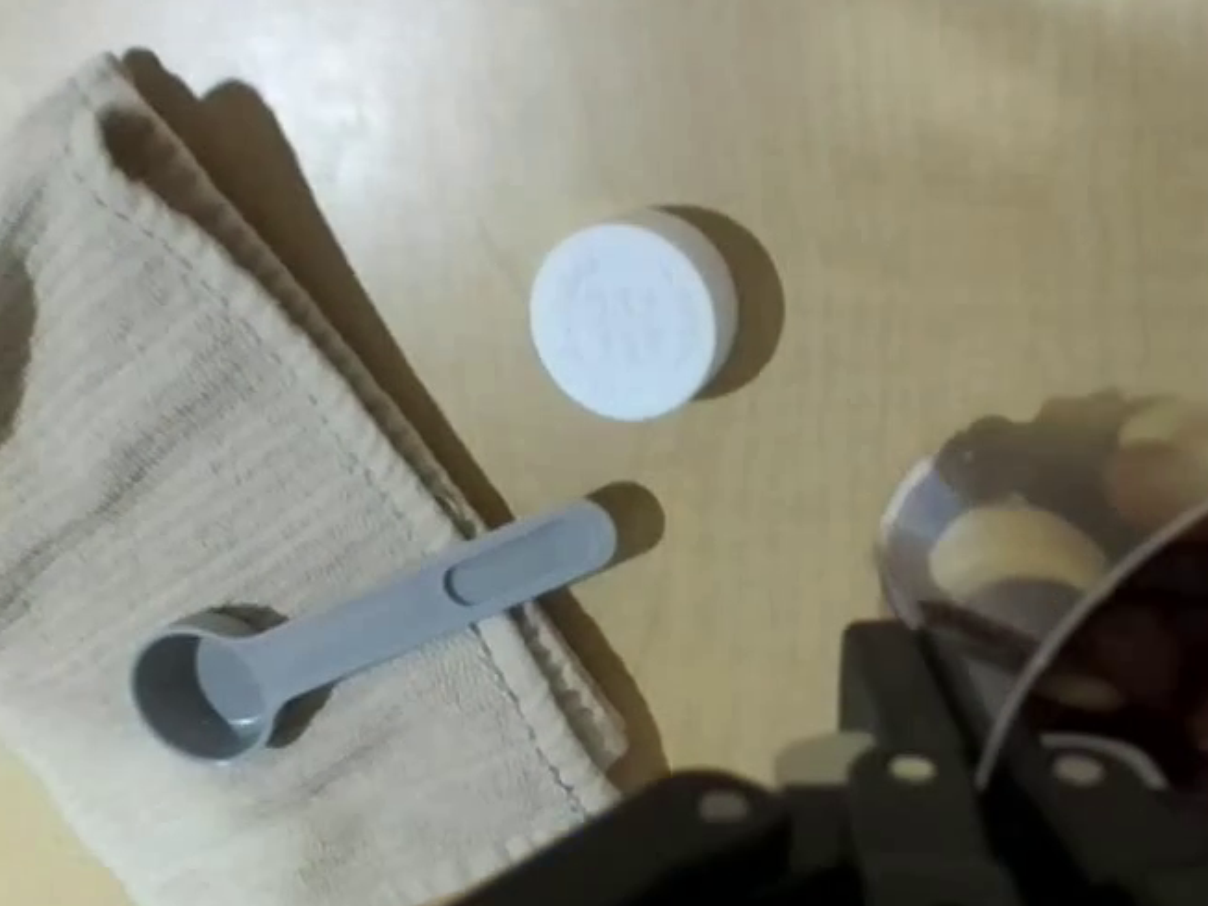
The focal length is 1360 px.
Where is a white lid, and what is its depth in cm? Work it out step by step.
Location: (632, 321)
Opposite edges: (537, 350), (737, 284)
Size in pixels = sqrt((737 - 537)**2 + (350 - 284)**2) = 211 px
Physical size ~ 4.7 cm
Depth = focal length * physical size / size in pixels = 1360 * 4.7 / 211 = 30.3 cm
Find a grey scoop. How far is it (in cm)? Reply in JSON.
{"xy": [377, 619], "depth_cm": 34.3}
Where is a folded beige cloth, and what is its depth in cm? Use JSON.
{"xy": [43, 438], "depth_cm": 35.9}
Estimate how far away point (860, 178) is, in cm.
28.6
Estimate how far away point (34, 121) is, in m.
0.324
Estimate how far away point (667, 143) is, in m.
0.295
